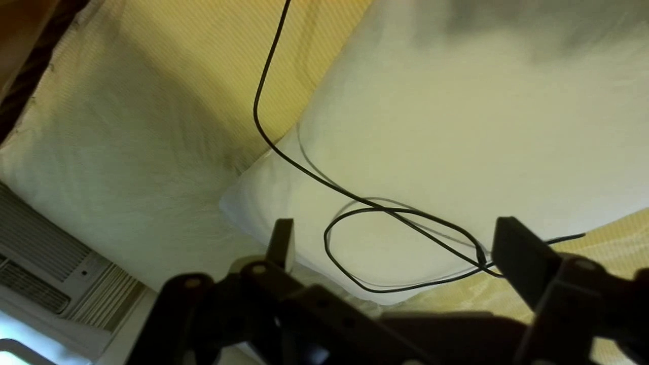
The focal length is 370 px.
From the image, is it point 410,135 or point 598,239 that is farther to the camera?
point 598,239

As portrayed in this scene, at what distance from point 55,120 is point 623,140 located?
3.462 feet

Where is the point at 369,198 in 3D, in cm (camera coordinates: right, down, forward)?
(5.5, 1.8, 48.3)

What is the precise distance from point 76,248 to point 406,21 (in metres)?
1.325

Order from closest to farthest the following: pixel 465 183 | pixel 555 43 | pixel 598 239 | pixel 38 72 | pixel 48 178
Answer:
pixel 555 43, pixel 465 183, pixel 598 239, pixel 38 72, pixel 48 178

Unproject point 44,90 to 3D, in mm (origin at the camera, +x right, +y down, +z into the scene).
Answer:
(-618, -207, 815)

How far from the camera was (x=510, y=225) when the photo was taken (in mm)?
148

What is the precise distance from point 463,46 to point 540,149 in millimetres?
133

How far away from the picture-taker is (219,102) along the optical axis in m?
0.687

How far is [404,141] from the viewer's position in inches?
16.30

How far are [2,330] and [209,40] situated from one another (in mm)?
1130

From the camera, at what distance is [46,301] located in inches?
45.64

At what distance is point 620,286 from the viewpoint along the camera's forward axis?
113mm

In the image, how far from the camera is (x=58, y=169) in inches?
39.41

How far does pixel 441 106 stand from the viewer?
1.239 ft

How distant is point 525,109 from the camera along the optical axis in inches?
14.01

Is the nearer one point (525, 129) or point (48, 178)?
point (525, 129)

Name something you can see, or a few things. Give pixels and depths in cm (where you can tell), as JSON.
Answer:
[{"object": "black cable", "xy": [383, 211]}, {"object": "pillow", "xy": [457, 126], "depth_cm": 38.5}, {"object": "yellow bedding", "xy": [217, 40], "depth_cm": 59.2}]
